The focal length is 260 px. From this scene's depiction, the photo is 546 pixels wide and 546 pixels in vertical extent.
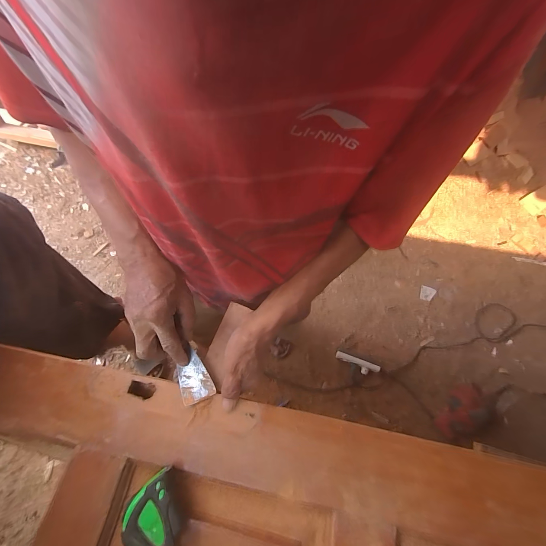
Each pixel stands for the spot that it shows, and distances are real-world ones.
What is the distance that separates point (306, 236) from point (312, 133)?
0.14 metres

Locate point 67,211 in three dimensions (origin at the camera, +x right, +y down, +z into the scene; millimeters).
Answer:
(-1240, -369, 1560)

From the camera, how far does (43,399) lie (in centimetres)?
36.6

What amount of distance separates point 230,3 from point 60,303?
0.64m

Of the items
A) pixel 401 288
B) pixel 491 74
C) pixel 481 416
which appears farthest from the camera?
pixel 401 288

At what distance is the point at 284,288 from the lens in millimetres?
369

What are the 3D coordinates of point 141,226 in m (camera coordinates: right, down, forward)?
(-0.180, -0.064, 0.354)

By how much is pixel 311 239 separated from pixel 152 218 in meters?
0.18

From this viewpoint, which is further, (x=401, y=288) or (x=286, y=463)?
(x=401, y=288)

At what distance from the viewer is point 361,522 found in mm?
318

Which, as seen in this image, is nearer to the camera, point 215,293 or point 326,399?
point 215,293

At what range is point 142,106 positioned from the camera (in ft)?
0.53

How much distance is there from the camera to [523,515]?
322 millimetres

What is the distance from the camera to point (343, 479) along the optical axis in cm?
33.1

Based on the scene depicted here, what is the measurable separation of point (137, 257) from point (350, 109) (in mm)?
310

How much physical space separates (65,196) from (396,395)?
2.15 meters

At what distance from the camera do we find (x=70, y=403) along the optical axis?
0.37 meters

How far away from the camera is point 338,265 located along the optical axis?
352mm

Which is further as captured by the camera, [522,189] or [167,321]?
[522,189]

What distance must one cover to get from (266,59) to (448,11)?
9.0 centimetres

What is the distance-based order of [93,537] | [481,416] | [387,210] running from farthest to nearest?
[481,416], [93,537], [387,210]

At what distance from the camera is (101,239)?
1.47 m

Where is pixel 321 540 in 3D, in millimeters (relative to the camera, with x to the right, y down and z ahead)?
(59, 326, 315)
